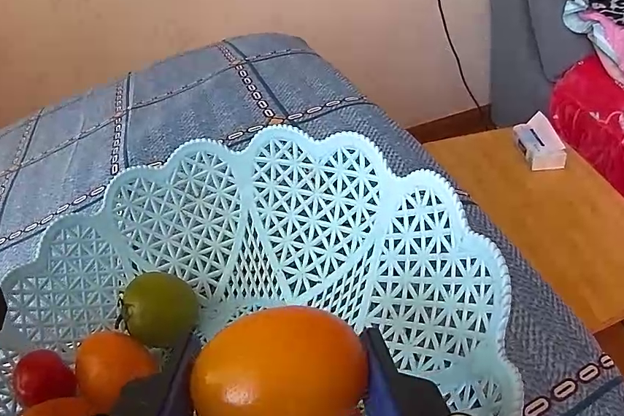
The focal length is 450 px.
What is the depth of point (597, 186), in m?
0.797
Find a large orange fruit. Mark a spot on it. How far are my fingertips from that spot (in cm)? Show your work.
Where the fingertips would meet: at (282, 349), depth ≈ 12.9 cm
Large orange fruit: at (276, 378), depth ≈ 9.3 cm
Forward = object depth − fingertip depth = 9.3 − 12.9 = -3.6 cm
Right of the fingertips ≈ -0.2 cm
Down from the fingertips ≈ -0.4 cm
Distance = √(forward² + right² + down²) = √((-3.6)² + (-0.2)² + (-0.4)²) = 3.6 cm
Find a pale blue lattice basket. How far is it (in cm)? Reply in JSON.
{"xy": [288, 220], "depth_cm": 20.6}
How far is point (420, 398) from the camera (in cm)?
8.5
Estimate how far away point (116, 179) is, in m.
0.212
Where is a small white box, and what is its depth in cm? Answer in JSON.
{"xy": [539, 144], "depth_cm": 87.3}
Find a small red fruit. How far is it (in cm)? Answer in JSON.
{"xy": [41, 371], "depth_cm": 15.9}
